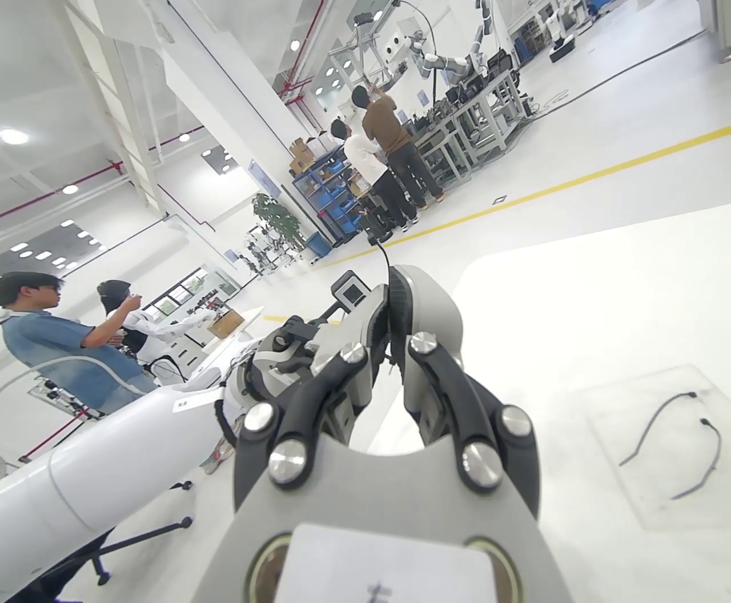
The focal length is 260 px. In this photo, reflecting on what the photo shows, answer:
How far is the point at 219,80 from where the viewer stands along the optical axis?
4077 millimetres

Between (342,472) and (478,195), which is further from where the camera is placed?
(478,195)

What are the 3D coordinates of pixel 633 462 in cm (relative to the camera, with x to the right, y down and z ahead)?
(21.4, 15.8, 22.1)

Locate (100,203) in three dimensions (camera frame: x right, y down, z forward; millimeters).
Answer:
(-5984, -1636, 5291)

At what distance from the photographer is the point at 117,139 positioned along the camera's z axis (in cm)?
481.8

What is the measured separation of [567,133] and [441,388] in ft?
11.651

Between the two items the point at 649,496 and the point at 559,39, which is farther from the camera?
the point at 559,39

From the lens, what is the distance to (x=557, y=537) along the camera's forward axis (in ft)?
0.708

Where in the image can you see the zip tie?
(373, 241)

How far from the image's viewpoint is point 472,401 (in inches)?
2.63

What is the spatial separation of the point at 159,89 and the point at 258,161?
2089mm

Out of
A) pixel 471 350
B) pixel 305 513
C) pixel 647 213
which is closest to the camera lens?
pixel 305 513

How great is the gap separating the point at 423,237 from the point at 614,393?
277.8 centimetres

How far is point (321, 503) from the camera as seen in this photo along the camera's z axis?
0.173ft

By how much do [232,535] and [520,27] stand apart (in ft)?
23.695

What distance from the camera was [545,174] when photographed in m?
2.266

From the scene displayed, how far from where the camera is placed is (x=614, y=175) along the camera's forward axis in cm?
166.3

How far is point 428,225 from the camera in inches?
125.37
